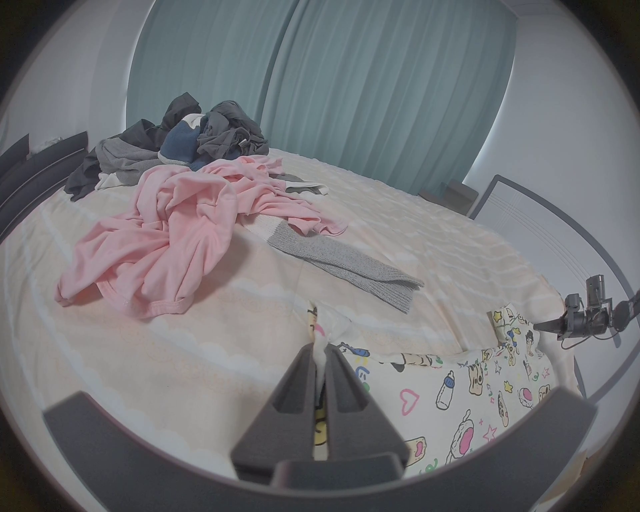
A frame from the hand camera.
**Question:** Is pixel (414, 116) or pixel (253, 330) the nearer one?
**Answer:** Pixel (253, 330).

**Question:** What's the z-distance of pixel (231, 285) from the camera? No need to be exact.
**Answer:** 168 millimetres.

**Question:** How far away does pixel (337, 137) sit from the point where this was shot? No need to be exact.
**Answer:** 1078 millimetres.

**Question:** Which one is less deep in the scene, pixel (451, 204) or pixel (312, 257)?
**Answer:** Pixel (312, 257).

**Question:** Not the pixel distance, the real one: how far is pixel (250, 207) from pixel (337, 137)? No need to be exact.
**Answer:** 1161 millimetres.

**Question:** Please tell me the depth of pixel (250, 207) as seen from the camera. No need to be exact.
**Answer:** 238 millimetres.

